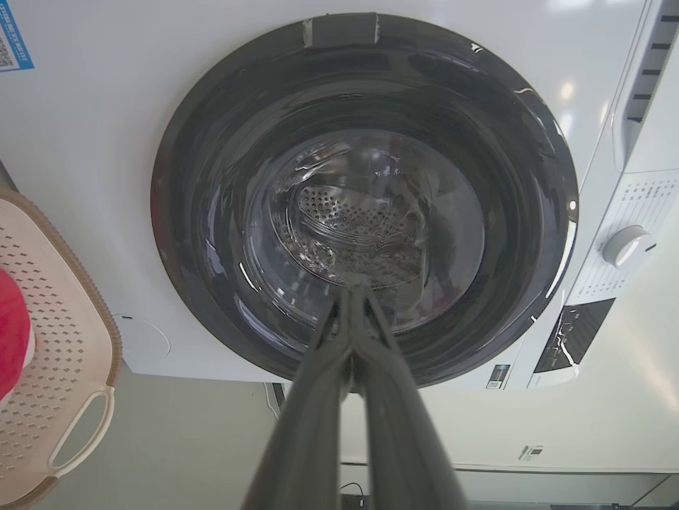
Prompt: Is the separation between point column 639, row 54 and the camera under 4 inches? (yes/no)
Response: no

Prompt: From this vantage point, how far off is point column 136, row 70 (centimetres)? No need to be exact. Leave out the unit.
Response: 33

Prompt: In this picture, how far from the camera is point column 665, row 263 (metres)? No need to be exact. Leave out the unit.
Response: 0.52

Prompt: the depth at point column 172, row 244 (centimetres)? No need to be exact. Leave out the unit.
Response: 41

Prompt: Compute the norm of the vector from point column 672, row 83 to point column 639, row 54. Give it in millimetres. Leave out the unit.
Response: 46

